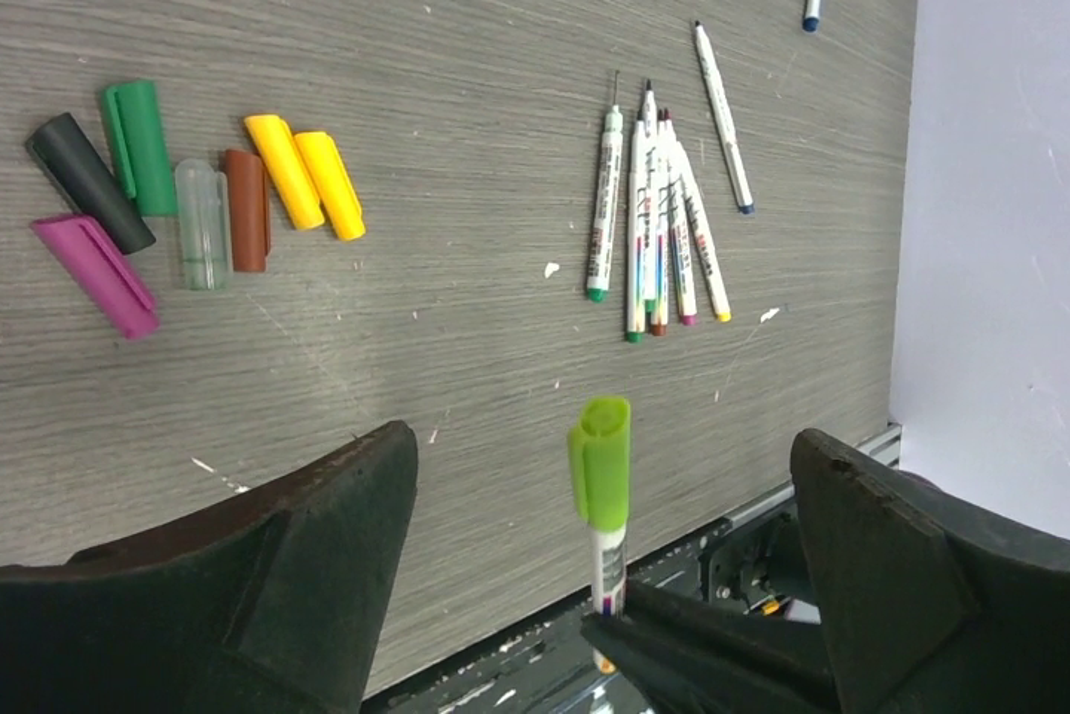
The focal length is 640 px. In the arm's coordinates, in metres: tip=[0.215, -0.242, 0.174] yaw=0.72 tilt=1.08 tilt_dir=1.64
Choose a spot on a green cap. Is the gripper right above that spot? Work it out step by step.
Green cap: at (601, 432)
Spot straight below the gripper: (601, 438)
Offset right in the image ≈ -0.004 m
Offset up in the image ≈ 0.003 m
Image right, in the arm's axes = (cos(yaw), sin(yaw)) = (cos(0.72), sin(0.72)) = (0.752, 0.659)
Image up, in the arm's axes = (-sin(yaw), cos(yaw)) = (-0.659, 0.752)
Move = offset right × image right + offset up × image up = -0.004 × (0.752, 0.659) + 0.003 × (-0.659, 0.752) = (-0.005, 0.000) m
Target = tip + move = (0.215, -0.242) + (-0.005, 0.000) = (0.210, -0.242) m
Length of the move = √((-0.005)² + 0.000²) = 0.005 m
Lined up (within 0.02 m)? 0.005 < 0.02, so yes
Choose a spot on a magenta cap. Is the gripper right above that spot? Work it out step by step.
Magenta cap: at (72, 234)
Spot straight below the gripper: (601, 438)
Offset right in the image ≈ -0.072 m
Offset up in the image ≈ 0.051 m
Image right, in the arm's axes = (cos(yaw), sin(yaw)) = (cos(0.72), sin(0.72)) = (0.752, 0.659)
Image up, in the arm's axes = (-sin(yaw), cos(yaw)) = (-0.659, 0.752)
Move = offset right × image right + offset up × image up = -0.072 × (0.752, 0.659) + 0.051 × (-0.659, 0.752) = (-0.088, -0.009) m
Target = tip + move = (0.215, -0.242) + (-0.088, -0.009) = (0.127, -0.251) m
Length of the move = √((-0.088)² + (-0.009)²) = 0.088 m
Lined up (within 0.02 m)? 0.088 ≥ 0.02, so no
